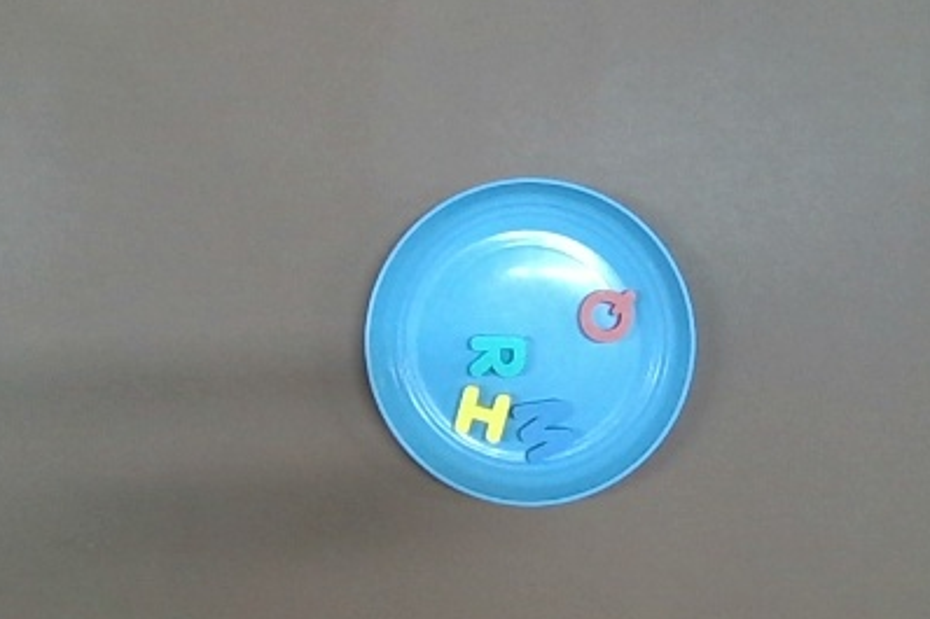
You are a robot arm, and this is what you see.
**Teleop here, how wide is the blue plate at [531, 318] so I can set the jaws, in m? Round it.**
Looks like 0.20m.

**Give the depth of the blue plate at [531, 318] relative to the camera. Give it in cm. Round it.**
It's roughly 56cm from the lens.

